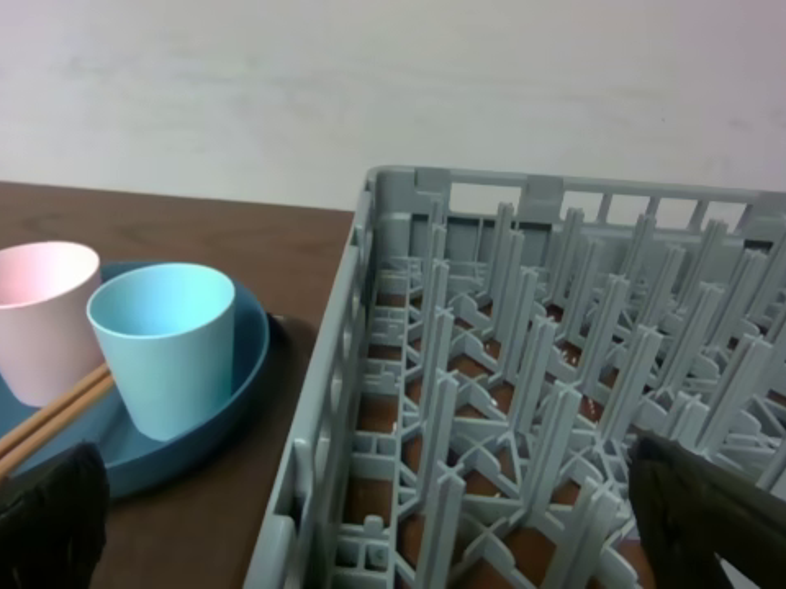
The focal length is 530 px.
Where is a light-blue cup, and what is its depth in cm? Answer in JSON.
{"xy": [162, 308], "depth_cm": 31.4}
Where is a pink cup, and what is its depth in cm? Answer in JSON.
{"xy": [31, 349], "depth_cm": 29.3}
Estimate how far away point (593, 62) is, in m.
0.503
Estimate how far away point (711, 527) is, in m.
0.070
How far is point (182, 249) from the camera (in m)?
0.525
